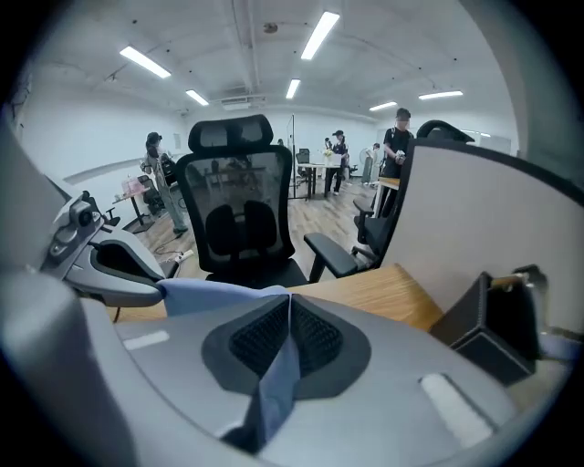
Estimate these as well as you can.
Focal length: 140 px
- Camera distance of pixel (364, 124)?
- Its depth is about 441 centimeters.
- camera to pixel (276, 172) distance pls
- It's about 62 centimeters away.
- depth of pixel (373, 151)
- The camera is 436 centimeters from pixel (373, 151).
